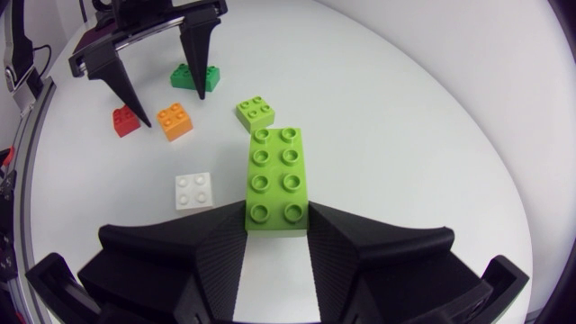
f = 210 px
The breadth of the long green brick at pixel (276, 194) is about 3 centimeters.
